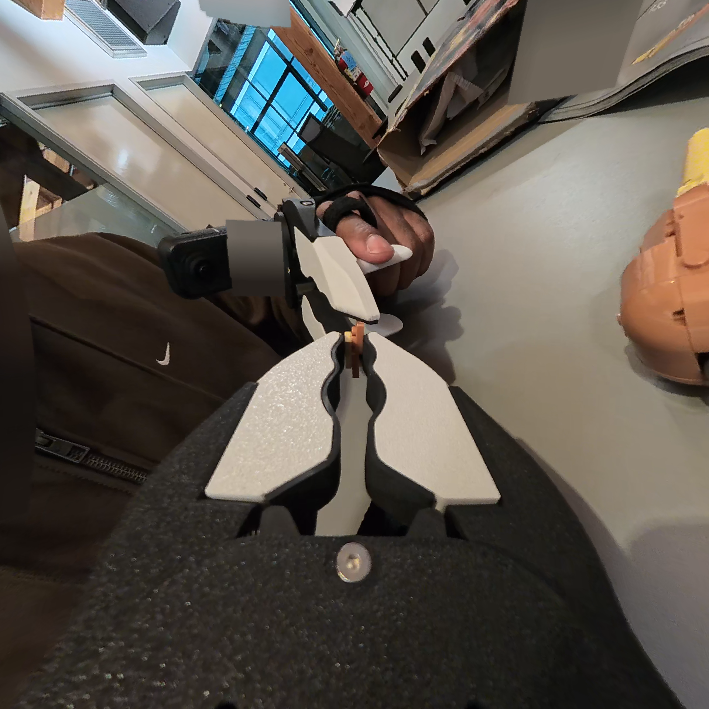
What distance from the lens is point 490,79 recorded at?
0.401m

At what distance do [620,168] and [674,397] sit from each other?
0.158 m

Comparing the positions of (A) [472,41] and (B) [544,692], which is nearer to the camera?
(B) [544,692]

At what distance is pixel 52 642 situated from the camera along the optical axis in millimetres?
156

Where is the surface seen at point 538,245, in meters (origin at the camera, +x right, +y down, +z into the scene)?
(0.124, -0.073, 0.201)

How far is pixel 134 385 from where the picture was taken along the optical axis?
0.796ft

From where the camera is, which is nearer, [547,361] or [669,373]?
[669,373]

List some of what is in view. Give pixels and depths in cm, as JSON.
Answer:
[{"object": "large tan lego model", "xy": [667, 314], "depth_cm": 8.7}, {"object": "cardboard box", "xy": [460, 126], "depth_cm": 44.3}, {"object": "open booklet", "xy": [675, 65], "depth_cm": 16.7}]

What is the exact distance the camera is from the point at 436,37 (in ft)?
13.939

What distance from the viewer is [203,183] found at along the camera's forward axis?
2.759 metres

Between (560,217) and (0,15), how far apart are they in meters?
3.817

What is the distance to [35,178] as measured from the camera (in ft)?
7.723

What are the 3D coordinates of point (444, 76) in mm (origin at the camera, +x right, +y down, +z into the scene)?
(121, -373, 399)

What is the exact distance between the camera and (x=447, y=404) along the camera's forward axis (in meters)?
0.089

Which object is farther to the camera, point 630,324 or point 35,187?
point 35,187

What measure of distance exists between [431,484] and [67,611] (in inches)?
9.13

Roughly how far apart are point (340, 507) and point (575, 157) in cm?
30.7

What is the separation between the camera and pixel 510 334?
0.178m
